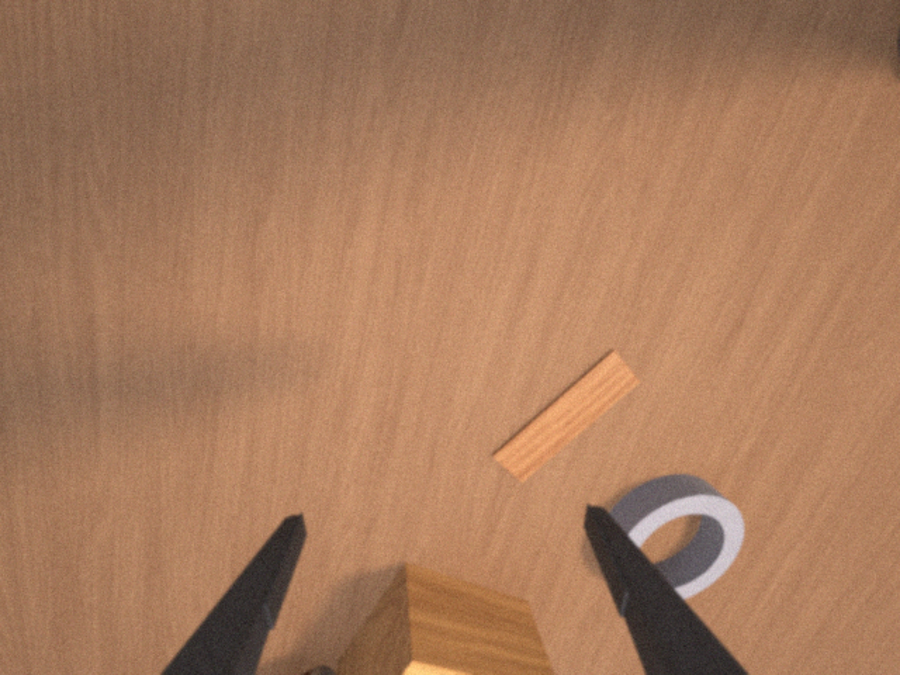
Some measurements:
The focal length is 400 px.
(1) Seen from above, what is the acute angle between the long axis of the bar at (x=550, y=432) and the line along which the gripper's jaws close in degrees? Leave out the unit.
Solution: 42
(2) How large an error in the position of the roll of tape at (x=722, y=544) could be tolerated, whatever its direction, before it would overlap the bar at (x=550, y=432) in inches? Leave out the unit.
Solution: 3.1
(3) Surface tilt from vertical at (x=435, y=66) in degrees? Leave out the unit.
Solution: 90
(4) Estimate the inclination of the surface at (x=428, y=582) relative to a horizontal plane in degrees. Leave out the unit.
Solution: 90
